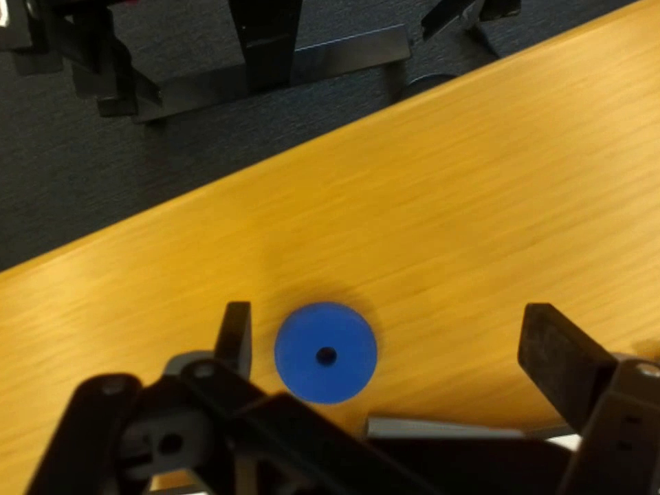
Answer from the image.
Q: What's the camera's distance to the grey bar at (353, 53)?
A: Approx. 1.089 m.
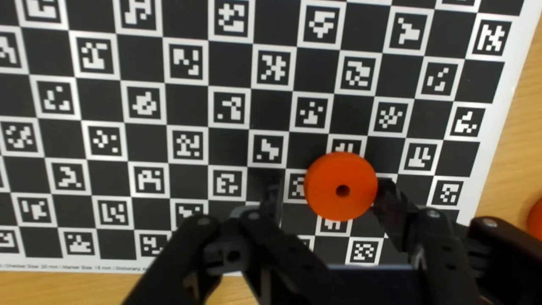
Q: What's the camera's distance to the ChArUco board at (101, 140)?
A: Approx. 0.152 m.
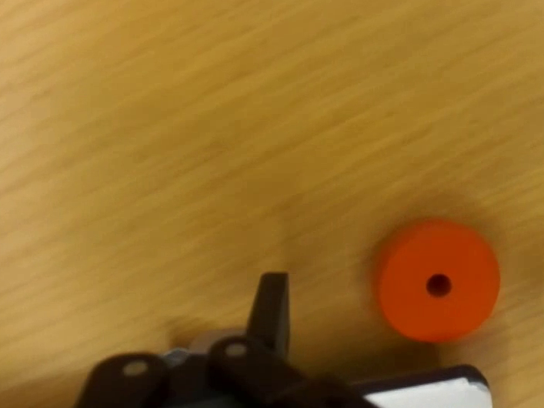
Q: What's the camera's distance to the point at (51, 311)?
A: Approx. 0.177 m.
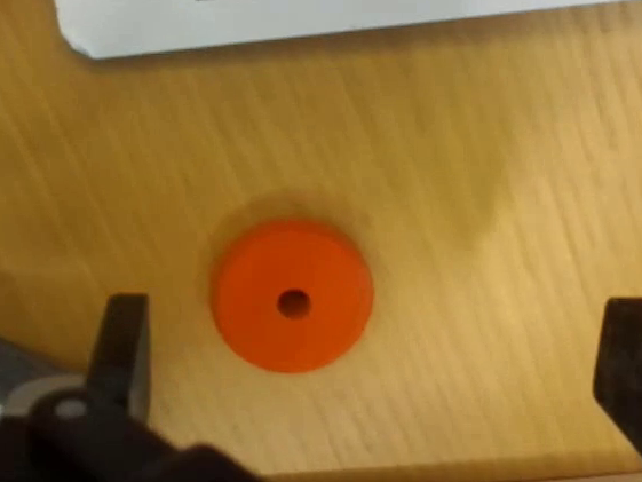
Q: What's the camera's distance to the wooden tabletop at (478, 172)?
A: Approx. 0.198 m.
